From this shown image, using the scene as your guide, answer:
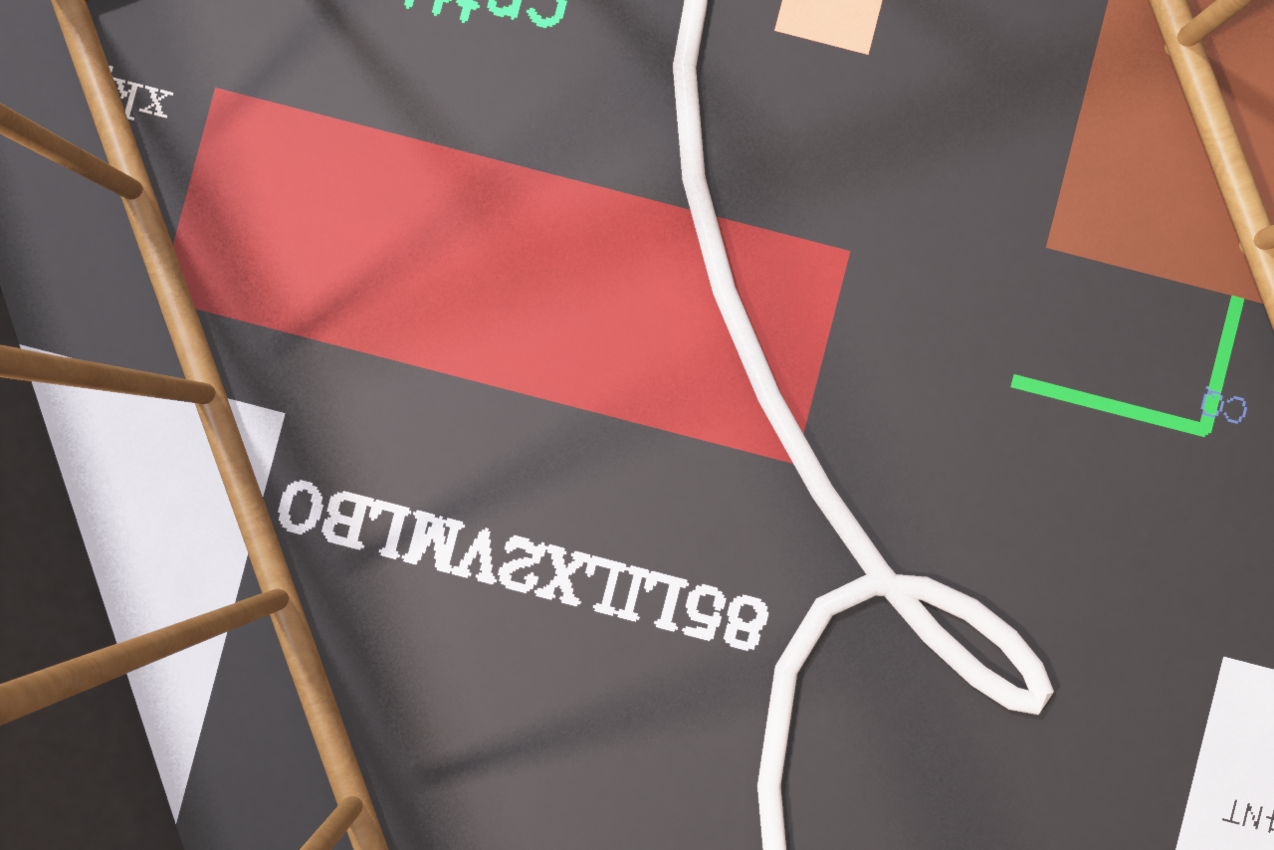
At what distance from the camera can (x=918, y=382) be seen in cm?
32.9

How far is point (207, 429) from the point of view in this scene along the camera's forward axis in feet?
1.052

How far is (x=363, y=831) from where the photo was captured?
1.042 ft

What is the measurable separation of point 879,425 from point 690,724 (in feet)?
0.266

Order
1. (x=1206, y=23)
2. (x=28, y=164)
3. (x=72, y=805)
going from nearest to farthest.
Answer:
(x=72, y=805), (x=1206, y=23), (x=28, y=164)

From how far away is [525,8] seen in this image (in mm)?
331

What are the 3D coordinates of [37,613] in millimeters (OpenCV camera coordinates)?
(-122, 39, 291)

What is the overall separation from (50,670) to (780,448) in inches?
6.99

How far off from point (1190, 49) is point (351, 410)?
0.208 m

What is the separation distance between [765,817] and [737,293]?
11.9 centimetres

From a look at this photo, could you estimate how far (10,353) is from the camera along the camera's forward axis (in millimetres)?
217

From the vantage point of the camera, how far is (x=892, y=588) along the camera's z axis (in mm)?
322

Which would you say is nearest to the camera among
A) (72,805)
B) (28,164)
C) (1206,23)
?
(72,805)

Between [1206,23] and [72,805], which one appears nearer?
[72,805]

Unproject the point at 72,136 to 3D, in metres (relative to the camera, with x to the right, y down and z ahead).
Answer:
(-0.131, -0.067, 0.330)

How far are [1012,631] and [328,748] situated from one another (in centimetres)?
15.6

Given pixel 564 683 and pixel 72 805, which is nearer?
pixel 72 805

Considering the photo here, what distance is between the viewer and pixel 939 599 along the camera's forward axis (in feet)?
1.057

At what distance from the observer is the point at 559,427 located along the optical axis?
328 mm

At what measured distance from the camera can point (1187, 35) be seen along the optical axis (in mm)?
317

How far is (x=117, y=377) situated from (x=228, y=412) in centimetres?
6.2

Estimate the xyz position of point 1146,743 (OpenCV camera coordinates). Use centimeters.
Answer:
(11.7, 7.3, 32.6)

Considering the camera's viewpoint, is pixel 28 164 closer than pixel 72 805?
No
